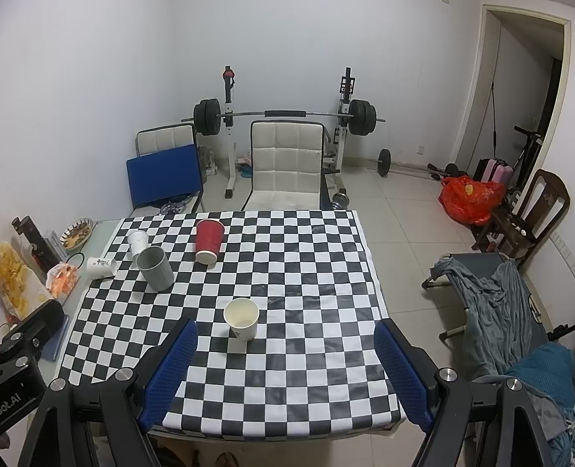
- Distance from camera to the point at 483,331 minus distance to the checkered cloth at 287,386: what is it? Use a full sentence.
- Subtracting the depth of the checkered cloth at 287,386 from that of the point at 483,331 gives 53.9 centimetres.
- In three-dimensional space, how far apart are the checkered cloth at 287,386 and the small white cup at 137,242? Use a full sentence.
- As the crow flies, the checkered cloth at 287,386 to the small white cup at 137,242 is 63.3 centimetres.
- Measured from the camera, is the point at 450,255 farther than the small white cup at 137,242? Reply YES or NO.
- YES.
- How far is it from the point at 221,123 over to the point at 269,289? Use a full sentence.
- As the crow flies, the point at 221,123 to the point at 269,289 is 220.5 centimetres.
